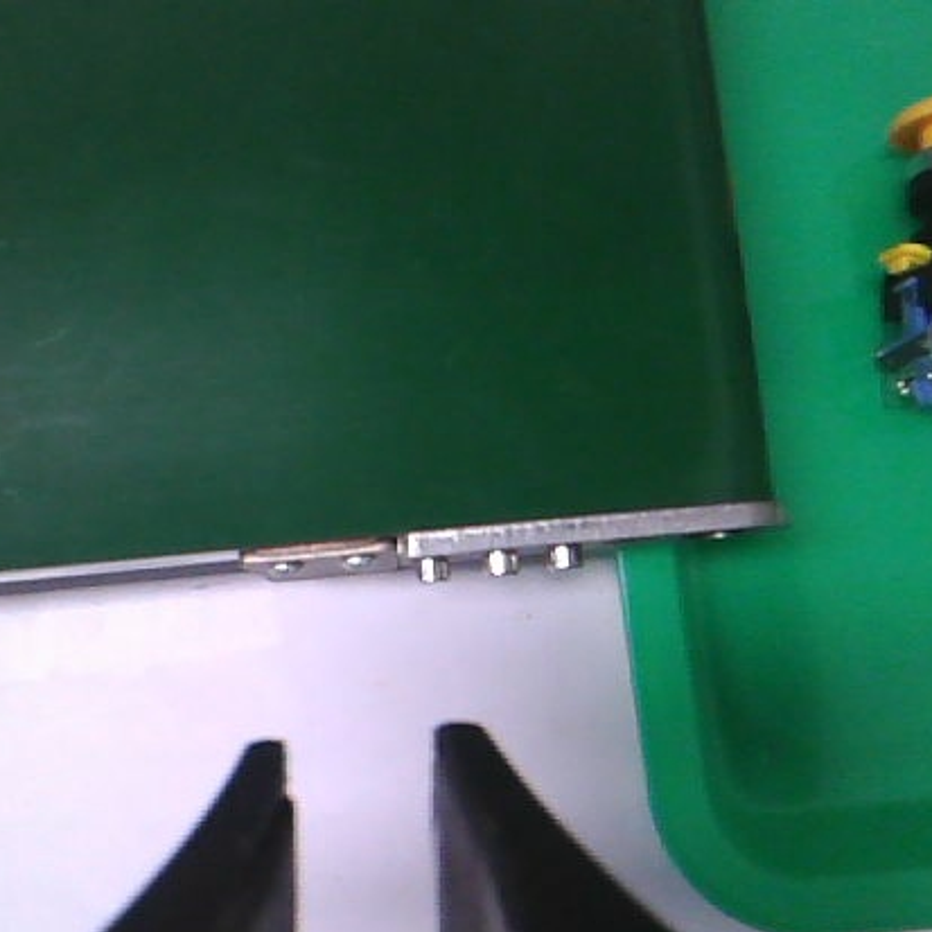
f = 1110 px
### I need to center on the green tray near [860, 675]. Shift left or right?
right

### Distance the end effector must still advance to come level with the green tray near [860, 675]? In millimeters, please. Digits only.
159

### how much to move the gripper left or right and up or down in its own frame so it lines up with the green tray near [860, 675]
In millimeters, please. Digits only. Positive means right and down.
(127, 69)

